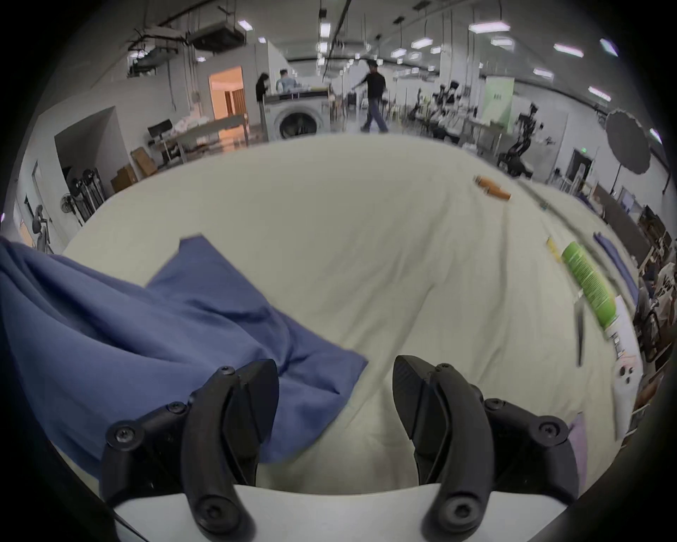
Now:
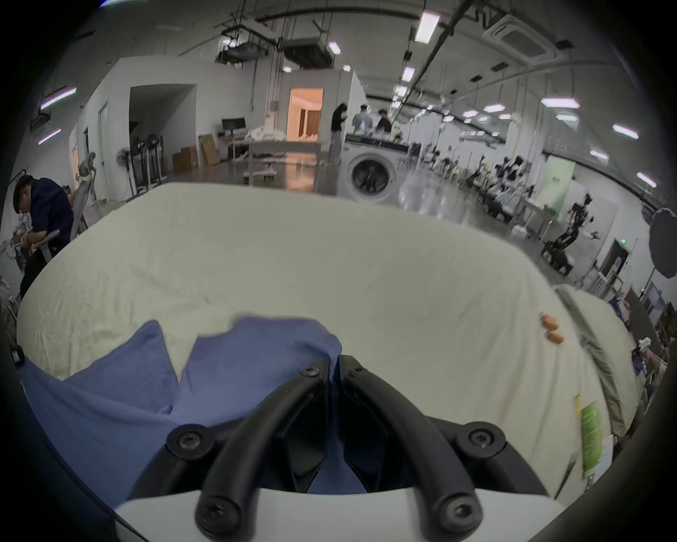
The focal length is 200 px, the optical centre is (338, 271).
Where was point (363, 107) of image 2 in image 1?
[283, 71]
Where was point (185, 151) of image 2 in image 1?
[121, 172]
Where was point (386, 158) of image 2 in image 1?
[308, 107]
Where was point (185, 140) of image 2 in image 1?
[118, 162]
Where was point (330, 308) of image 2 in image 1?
[230, 206]
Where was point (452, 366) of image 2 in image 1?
[349, 213]
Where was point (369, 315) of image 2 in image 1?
[263, 199]
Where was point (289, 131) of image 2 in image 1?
[216, 115]
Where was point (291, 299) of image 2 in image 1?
[200, 212]
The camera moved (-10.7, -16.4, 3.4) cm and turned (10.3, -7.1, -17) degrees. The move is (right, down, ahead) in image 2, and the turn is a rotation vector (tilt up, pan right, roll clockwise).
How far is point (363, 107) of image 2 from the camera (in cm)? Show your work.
In image 1: (283, 71)
Lens distortion: too large to triangulate
Depth by eye: about 371.1 cm
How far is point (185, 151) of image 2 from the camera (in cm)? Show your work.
In image 1: (121, 172)
Lens distortion: too large to triangulate
Depth by eye: about 350.6 cm
